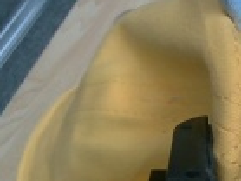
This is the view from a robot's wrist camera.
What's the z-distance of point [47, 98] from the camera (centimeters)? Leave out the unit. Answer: 45.6
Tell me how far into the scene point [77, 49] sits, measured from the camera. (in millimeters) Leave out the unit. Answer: 474
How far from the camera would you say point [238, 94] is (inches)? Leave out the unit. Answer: 3.4
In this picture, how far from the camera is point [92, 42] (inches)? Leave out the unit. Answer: 18.6
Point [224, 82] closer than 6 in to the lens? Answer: Yes.
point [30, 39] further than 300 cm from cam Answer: No.
